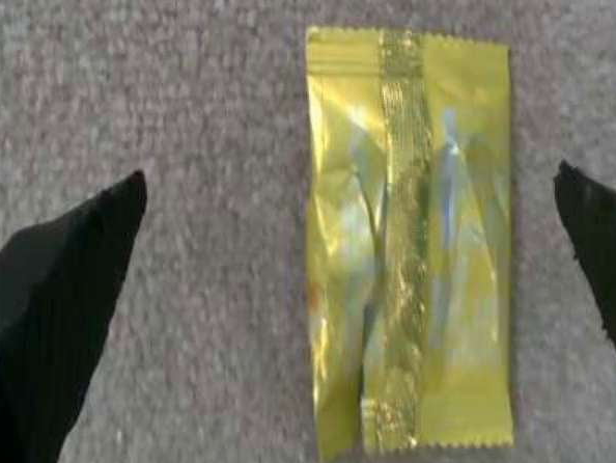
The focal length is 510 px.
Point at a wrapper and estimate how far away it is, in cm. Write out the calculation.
Location: (407, 249)
Endpoints: (307, 243), (509, 242)
Span in pixels = √((509 - 307)² + (243 - 242)²) = 202 px
Physical span ≈ 5.8 cm
Distance from the camera = focal length × physical span / span in pixels = 510 × 5.8 / 202 = 14.6 cm
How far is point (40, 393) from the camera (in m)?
0.080
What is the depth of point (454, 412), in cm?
14.3
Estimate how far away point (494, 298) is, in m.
0.144
